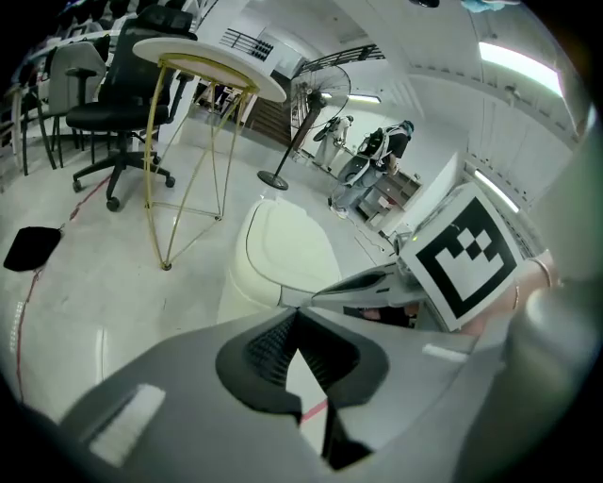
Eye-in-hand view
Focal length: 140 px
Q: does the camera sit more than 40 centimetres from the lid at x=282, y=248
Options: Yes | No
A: No
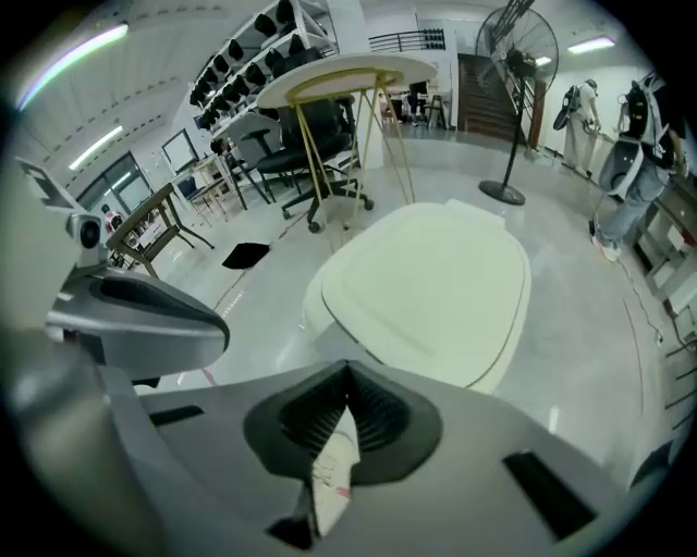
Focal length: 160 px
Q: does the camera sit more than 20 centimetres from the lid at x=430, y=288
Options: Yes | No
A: No
